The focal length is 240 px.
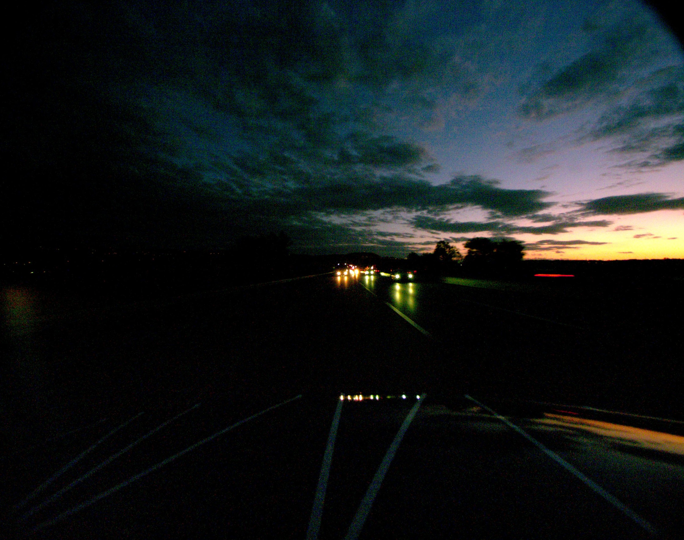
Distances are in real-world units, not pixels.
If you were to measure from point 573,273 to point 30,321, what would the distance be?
1163 inches

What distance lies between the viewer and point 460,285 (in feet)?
66.1

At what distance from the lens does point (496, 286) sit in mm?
15693

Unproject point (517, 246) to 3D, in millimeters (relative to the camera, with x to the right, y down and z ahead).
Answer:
(33412, -4406, 45796)

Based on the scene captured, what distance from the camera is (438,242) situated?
260 ft

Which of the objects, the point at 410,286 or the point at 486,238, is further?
the point at 486,238

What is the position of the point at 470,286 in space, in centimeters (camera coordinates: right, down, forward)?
(1002, 130, 1860)

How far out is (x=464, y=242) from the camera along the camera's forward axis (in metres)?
60.1

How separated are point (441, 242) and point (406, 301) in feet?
238

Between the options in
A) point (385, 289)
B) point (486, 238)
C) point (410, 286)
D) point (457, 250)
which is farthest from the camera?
point (457, 250)

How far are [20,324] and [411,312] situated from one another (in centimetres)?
1022

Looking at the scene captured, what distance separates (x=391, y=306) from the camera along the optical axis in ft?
34.5

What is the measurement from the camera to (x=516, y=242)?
4633 centimetres

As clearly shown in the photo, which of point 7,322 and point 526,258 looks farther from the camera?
point 526,258

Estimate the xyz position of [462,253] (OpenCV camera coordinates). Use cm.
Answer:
(3652, -475, 7282)

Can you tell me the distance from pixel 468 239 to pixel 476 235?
73.2 inches

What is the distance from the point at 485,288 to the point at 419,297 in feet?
21.3

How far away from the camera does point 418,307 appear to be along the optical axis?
33.3ft

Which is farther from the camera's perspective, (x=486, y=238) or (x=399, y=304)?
(x=486, y=238)

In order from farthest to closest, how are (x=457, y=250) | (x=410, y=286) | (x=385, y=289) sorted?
(x=457, y=250), (x=410, y=286), (x=385, y=289)

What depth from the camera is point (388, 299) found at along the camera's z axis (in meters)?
12.8

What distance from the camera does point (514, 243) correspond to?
46.6m

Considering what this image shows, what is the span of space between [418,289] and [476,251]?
47765mm
